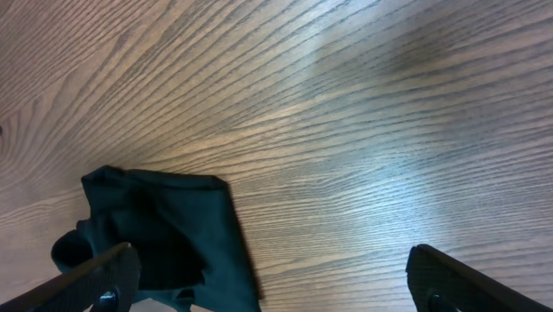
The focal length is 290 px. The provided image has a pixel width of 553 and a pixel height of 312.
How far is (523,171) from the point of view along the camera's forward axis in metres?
0.206

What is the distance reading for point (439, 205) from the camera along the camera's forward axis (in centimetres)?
23.9

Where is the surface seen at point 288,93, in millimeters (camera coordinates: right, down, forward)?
(10, -51, 238)

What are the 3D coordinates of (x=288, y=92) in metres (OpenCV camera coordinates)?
(0.009, -0.053, 0.238)

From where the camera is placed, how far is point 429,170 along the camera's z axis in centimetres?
22.8

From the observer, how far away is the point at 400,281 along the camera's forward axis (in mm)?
289

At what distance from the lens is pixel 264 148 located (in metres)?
0.271

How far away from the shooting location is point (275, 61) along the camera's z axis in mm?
230

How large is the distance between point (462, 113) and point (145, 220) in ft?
1.061

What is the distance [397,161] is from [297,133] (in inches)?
3.33

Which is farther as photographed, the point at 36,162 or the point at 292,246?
the point at 36,162

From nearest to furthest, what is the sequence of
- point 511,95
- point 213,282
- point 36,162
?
point 511,95
point 213,282
point 36,162

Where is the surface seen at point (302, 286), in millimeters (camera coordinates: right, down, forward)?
(31, 155, 343)

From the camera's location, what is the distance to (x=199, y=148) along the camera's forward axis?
0.979 feet

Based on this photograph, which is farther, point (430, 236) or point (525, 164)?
point (430, 236)

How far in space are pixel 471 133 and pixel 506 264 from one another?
125 mm

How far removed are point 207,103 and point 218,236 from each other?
0.477 ft

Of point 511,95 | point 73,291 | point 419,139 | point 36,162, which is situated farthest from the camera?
point 36,162

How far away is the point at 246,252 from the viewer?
34.9cm

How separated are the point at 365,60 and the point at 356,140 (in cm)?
6.3

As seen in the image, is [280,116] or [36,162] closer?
[280,116]

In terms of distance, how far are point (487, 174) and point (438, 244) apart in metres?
0.077

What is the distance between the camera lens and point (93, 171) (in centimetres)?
36.6
